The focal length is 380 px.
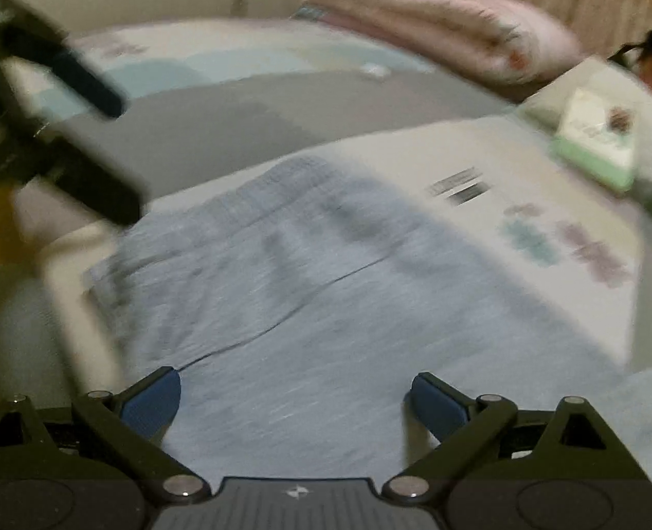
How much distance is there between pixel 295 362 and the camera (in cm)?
18.0

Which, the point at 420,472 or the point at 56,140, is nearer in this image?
the point at 420,472

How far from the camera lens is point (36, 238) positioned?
22.8 cm

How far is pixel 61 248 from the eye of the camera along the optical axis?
0.228 meters

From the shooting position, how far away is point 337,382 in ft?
0.577

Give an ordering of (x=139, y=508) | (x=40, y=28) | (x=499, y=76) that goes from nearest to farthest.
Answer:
(x=139, y=508)
(x=40, y=28)
(x=499, y=76)

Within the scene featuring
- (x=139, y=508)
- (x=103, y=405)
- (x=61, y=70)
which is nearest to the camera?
(x=139, y=508)

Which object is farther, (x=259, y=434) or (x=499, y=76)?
(x=499, y=76)

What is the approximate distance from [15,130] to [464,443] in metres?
0.147

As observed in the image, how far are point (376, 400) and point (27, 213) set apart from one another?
0.988ft

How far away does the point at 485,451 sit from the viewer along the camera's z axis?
2.70 inches

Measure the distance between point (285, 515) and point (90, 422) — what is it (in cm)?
4.9

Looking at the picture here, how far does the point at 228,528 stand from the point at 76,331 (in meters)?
0.192

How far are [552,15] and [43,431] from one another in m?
2.708

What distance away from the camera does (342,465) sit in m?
0.144

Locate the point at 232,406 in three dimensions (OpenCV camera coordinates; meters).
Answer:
(-0.041, 0.063, 0.158)

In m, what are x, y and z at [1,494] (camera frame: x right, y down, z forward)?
(-0.050, 0.035, 0.035)

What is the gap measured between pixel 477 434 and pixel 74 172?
0.484ft

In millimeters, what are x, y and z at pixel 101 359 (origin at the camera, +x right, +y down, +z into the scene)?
(-120, 50, 175)

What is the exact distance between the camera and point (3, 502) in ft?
0.109

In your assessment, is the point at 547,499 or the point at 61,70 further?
the point at 61,70

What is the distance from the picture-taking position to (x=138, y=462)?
0.056 metres

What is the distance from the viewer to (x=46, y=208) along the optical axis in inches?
10.05
